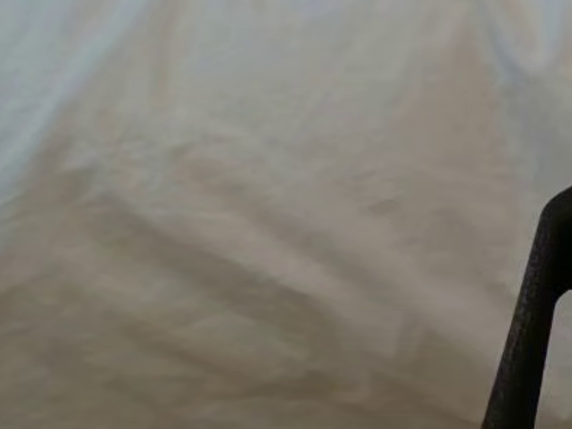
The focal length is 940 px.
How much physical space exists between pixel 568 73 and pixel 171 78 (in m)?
0.177

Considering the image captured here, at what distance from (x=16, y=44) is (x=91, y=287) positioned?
0.389 ft

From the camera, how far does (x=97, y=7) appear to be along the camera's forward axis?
0.481 m

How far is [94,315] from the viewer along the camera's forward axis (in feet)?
1.571

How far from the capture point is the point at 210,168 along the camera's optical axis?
1.441ft

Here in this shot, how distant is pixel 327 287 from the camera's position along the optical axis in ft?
1.408

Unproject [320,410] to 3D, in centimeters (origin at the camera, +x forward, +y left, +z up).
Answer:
(48.8, -1.9, -9.9)

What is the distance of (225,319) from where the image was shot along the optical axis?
0.460 meters

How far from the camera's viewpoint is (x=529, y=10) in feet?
1.325

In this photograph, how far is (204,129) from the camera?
0.441 metres

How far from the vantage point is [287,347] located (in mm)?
457

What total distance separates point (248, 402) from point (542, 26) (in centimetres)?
23.6

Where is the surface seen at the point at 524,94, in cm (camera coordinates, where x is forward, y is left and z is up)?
(39.5, -10.0, 5.1)

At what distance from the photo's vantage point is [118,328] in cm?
47.9

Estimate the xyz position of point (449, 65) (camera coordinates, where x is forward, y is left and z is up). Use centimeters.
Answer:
(41.2, -7.1, 6.4)

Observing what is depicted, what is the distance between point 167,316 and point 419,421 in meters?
0.132

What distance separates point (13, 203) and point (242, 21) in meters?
0.132

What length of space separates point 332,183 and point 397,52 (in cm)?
6.4
